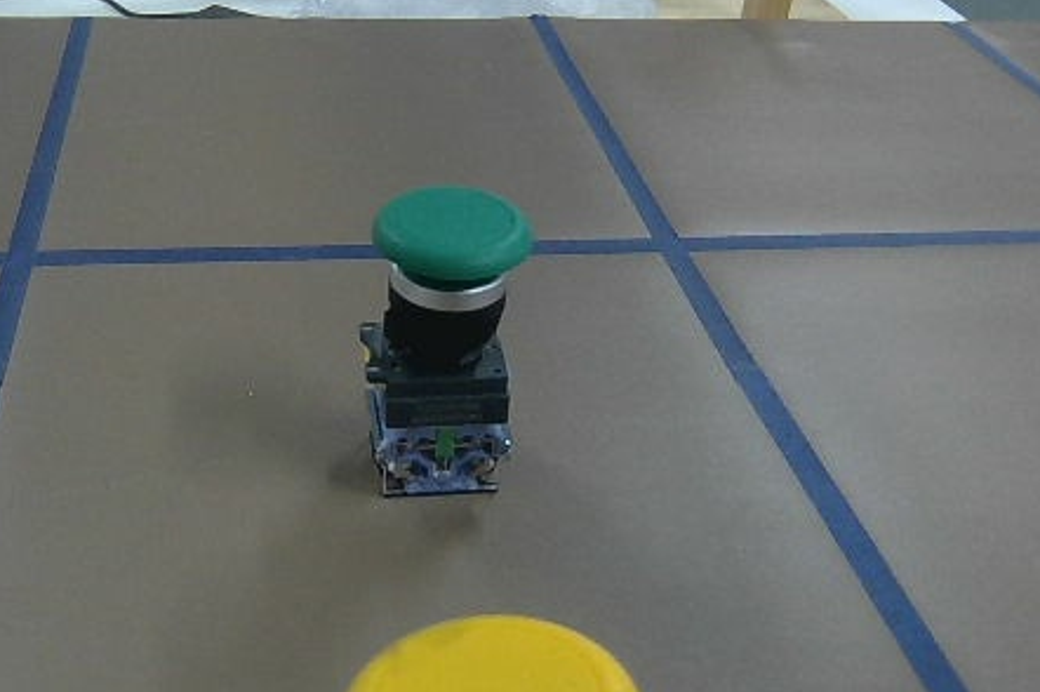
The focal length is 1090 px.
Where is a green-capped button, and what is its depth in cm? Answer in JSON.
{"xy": [450, 234], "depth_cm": 25.8}
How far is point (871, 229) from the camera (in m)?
0.426
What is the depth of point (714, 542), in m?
0.291
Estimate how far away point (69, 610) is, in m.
0.264
